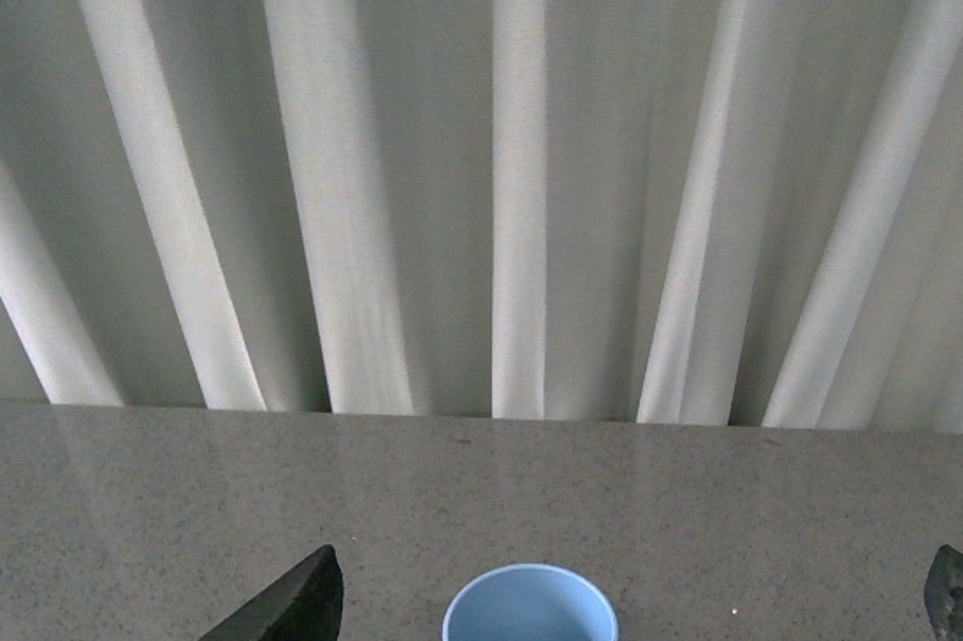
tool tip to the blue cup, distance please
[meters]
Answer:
Around 0.286 metres.
